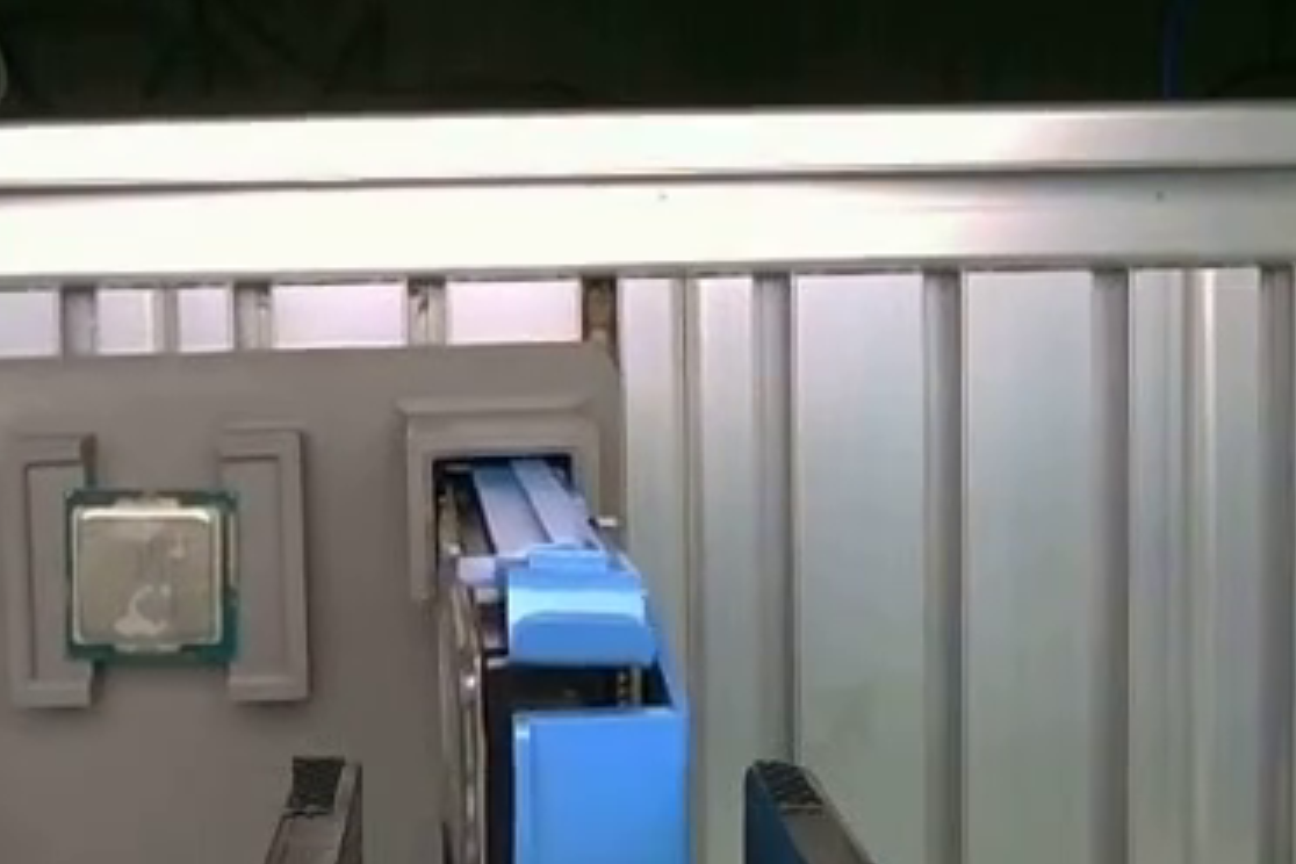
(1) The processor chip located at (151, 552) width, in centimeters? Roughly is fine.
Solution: Roughly 3 cm.
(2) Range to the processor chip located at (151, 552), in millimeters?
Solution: Roughly 297 mm.
